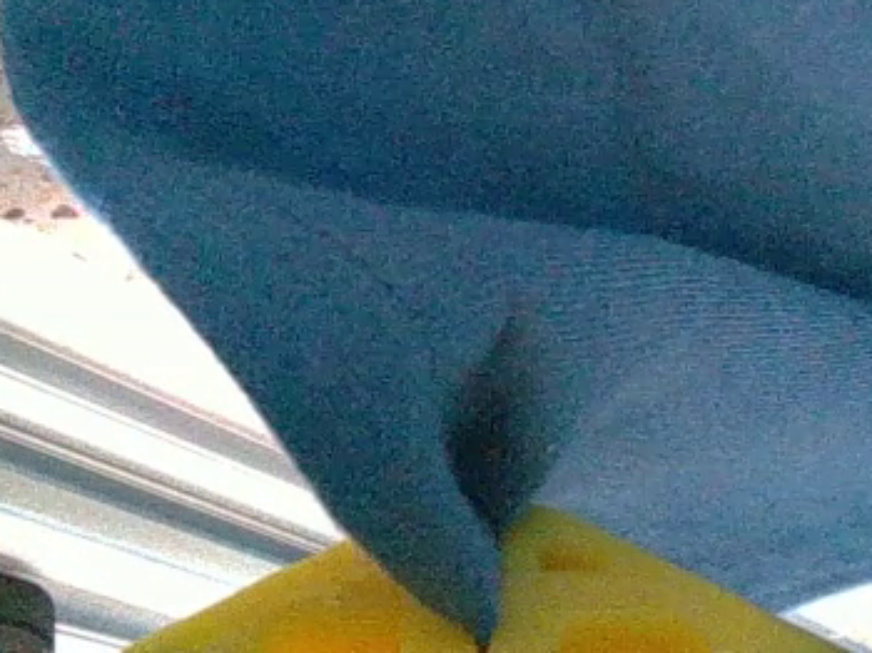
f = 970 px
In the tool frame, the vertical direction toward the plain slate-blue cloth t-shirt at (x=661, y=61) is up.
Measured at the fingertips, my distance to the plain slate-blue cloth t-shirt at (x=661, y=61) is 8 centimeters.
